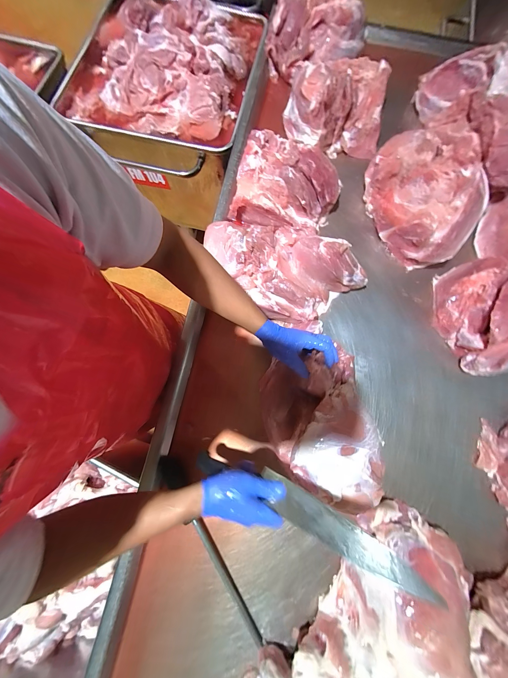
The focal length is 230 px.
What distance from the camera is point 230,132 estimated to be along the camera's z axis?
2.754ft

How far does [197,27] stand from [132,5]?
0.23 meters

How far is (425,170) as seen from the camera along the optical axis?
0.54 metres

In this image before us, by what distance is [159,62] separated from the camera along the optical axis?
813 mm

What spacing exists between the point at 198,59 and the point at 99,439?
119.8 centimetres

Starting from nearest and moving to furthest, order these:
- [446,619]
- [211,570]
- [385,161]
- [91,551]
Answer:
[91,551]
[446,619]
[211,570]
[385,161]

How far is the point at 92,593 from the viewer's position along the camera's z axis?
2.329 ft

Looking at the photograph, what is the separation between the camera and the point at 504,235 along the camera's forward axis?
0.54 metres

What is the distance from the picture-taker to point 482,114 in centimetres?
50.2

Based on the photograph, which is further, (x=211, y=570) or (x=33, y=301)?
(x=211, y=570)

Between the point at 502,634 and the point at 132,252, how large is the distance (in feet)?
2.74

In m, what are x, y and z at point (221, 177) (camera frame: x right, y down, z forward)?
(-0.124, -0.614, 0.885)

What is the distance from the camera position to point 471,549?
47.3 centimetres

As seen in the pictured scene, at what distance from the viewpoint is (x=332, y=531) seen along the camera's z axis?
31.9 centimetres

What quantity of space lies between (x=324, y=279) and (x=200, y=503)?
18.90 inches

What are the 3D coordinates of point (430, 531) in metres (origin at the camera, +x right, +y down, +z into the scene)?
(0.344, 0.375, 0.453)

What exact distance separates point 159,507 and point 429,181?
2.740 ft

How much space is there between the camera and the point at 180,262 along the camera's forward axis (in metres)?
0.37

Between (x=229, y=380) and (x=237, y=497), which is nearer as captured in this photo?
(x=237, y=497)

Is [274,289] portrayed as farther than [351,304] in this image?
No

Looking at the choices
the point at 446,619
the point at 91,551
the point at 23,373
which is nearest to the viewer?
the point at 23,373

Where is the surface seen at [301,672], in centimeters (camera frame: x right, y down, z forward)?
(7.9, 56.2, 39.2)

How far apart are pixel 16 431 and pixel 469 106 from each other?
37.95 inches
